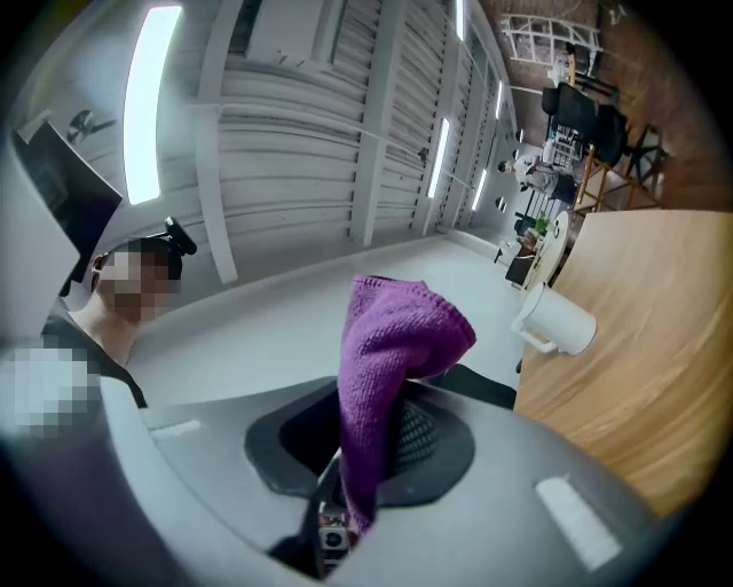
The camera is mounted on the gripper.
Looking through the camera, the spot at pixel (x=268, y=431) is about 2.2 in away.
